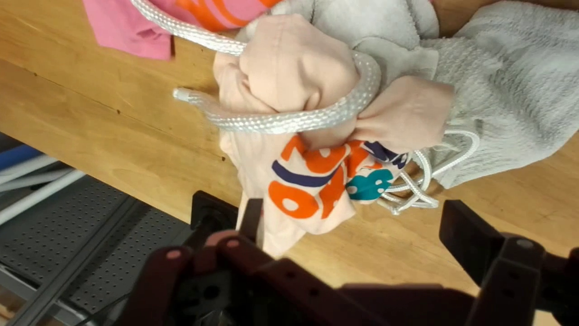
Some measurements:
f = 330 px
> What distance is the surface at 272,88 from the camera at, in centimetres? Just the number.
21.7
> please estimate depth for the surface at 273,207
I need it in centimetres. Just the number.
26.6
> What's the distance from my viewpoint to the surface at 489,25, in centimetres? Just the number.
22.5
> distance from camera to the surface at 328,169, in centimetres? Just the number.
21.7
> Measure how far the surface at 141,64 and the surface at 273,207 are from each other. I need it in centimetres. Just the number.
24.0
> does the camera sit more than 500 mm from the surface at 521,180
no
